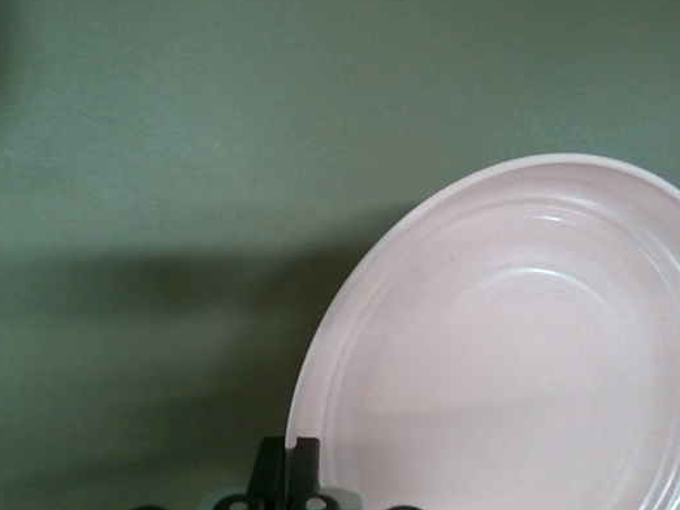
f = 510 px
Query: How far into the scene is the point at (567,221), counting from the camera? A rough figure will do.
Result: About 17 centimeters from the camera.
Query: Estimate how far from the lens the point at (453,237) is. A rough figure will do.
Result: The point at (453,237) sits about 17 centimeters away.
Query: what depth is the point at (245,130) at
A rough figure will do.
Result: I'd estimate 24 centimeters.
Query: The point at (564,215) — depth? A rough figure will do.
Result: Its depth is about 17 centimeters.
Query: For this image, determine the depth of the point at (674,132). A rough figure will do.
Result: That's 33 centimeters.
